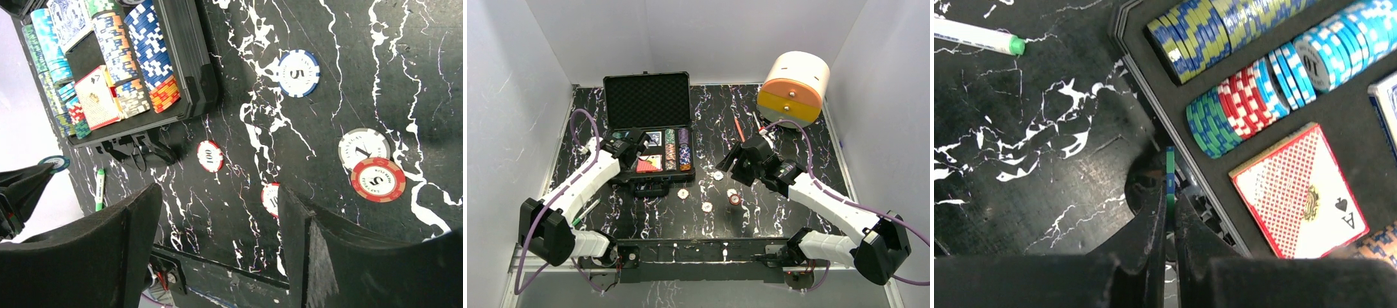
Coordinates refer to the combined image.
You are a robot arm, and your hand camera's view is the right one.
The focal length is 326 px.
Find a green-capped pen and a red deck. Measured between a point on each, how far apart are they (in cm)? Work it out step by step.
Green-capped pen: pixel (937, 29), depth ≈ 21.0 cm
Red deck: pixel (1299, 191), depth ≈ 21.3 cm
Difference across the image ≈ 26.0 cm
Depth difference = 21.3 - 21.0 = 0.3 cm
Straight-line distance = √(difference across the image² + depth difference²) = √(26.0² + 0.3²) = 26.0 cm
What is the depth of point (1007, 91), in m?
0.233
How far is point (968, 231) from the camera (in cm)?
25.6
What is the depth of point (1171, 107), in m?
0.199
